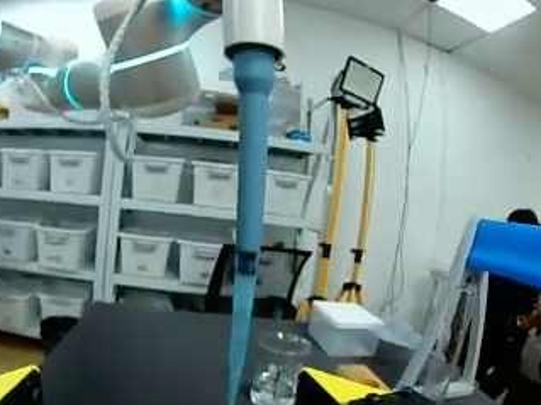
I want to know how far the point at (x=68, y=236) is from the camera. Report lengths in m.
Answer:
1.640
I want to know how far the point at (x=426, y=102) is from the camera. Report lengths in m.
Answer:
2.751
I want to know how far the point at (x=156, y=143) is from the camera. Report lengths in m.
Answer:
2.202
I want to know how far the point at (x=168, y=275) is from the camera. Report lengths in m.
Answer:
1.868
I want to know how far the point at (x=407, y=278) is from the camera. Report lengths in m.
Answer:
2.676
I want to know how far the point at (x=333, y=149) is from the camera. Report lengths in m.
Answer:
1.965
